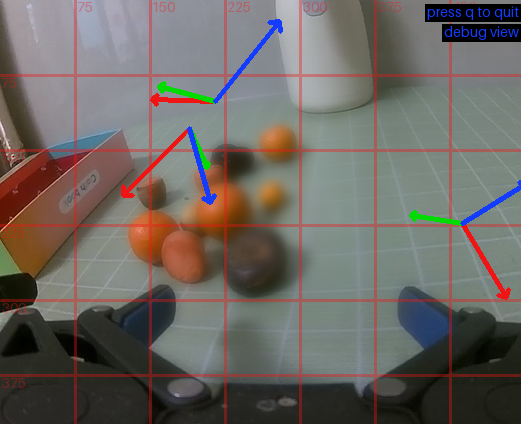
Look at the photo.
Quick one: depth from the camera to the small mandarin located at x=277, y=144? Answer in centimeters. 33.6
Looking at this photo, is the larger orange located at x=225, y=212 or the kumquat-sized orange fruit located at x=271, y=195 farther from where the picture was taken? kumquat-sized orange fruit
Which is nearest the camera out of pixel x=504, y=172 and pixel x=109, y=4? pixel x=504, y=172
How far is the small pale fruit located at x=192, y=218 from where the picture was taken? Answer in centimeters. 25.8
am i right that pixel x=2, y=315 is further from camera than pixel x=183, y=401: Yes
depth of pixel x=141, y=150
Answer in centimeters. 50.3
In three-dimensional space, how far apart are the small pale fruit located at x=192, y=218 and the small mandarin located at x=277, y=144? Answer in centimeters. 12.7
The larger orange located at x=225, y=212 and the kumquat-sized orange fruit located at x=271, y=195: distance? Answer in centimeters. 5.1
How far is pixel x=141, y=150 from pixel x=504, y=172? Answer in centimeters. 47.6
